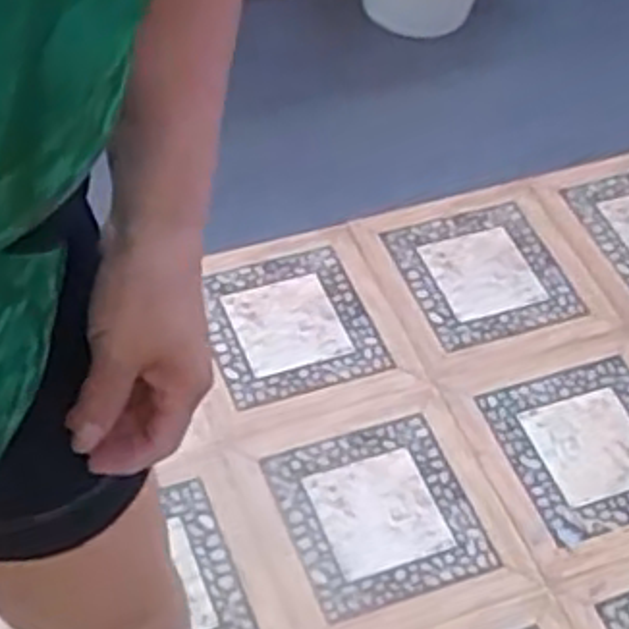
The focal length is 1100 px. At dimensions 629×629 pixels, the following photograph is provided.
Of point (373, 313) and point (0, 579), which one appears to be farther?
point (373, 313)

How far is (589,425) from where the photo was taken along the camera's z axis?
4.708 ft

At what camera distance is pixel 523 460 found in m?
1.381

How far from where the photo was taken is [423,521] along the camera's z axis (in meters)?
1.324

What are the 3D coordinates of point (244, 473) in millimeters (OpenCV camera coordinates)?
(-86, 193, 1333)

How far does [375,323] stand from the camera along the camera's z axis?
4.873 feet

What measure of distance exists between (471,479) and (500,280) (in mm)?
330

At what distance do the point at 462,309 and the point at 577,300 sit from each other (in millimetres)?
172

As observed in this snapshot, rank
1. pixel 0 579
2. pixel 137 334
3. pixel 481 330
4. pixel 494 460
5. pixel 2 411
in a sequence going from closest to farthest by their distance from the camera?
pixel 2 411, pixel 137 334, pixel 0 579, pixel 494 460, pixel 481 330

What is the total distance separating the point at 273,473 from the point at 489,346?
0.347 metres

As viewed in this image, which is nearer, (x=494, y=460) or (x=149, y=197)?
(x=149, y=197)

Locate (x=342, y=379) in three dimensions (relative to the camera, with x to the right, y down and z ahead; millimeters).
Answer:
(35, 84, 1435)

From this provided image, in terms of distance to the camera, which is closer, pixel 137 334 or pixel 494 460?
pixel 137 334

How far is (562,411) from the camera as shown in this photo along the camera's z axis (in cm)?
143.0

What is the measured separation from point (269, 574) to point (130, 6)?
103.6 centimetres

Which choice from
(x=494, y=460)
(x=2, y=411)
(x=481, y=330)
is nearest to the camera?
(x=2, y=411)

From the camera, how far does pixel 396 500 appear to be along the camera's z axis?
4.403 ft

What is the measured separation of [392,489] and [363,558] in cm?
10.2

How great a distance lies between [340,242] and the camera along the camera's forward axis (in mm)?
1569

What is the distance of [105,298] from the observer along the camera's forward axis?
512 mm

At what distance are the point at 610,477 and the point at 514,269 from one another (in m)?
0.341

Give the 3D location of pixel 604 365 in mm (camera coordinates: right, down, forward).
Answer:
(384, 69, 1497)

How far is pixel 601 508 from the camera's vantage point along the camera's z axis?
134.8cm
